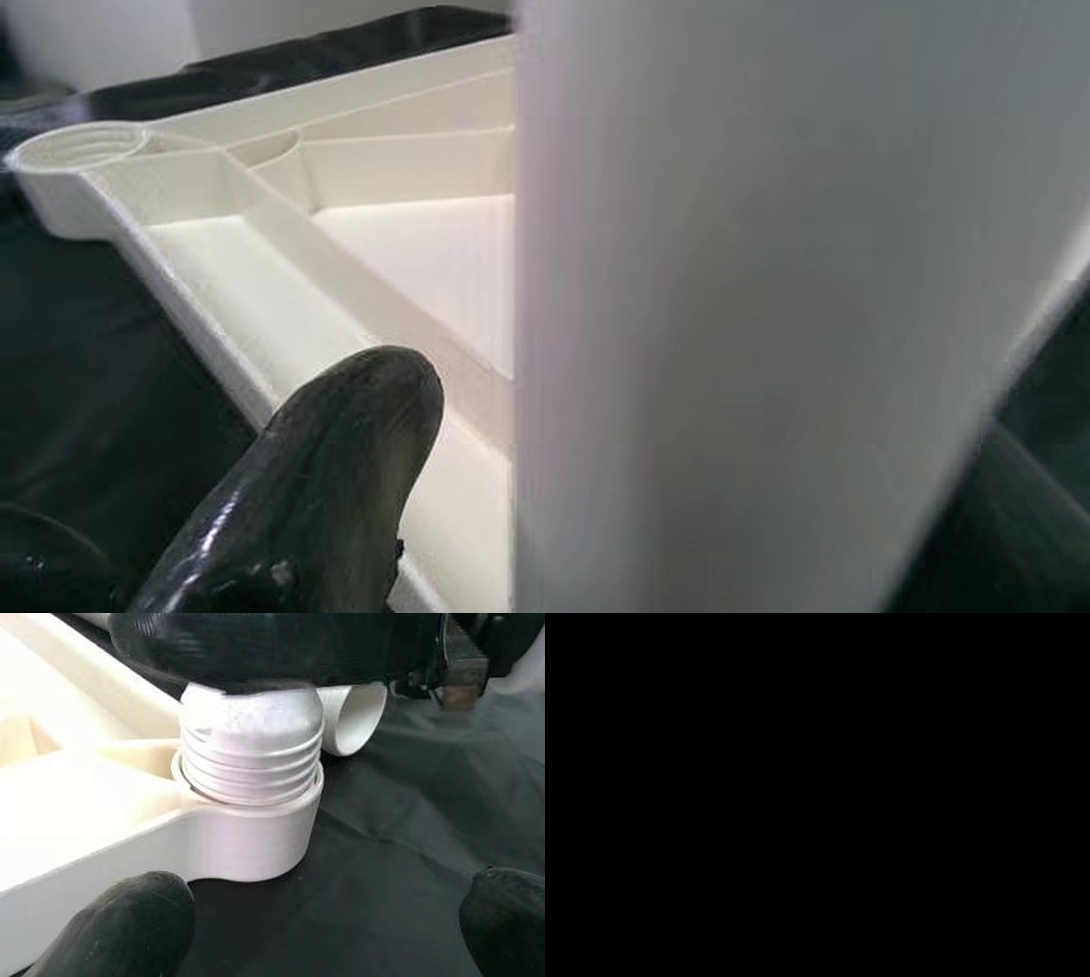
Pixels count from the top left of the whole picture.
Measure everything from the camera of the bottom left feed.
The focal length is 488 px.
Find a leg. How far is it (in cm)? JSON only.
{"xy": [253, 745], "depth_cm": 13.5}
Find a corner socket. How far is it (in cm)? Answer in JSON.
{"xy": [248, 823], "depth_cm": 15.8}
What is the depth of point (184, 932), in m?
0.094
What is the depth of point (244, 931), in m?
0.177
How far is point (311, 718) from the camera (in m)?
0.140
